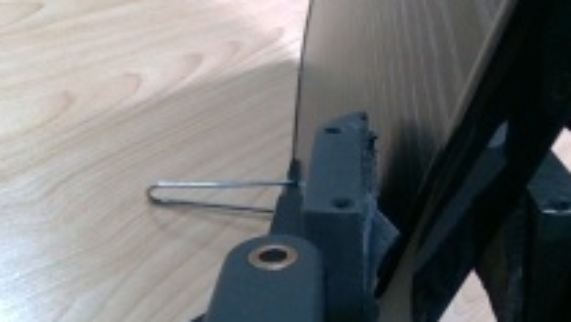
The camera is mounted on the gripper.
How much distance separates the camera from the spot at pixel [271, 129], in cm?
37.1 cm

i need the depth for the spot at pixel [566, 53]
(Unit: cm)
5.8 cm

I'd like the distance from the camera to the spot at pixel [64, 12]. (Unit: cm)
35.2 cm

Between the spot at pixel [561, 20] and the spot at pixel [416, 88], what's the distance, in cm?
3.7 cm

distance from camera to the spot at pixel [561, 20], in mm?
56 mm

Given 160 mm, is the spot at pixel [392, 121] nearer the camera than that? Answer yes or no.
yes

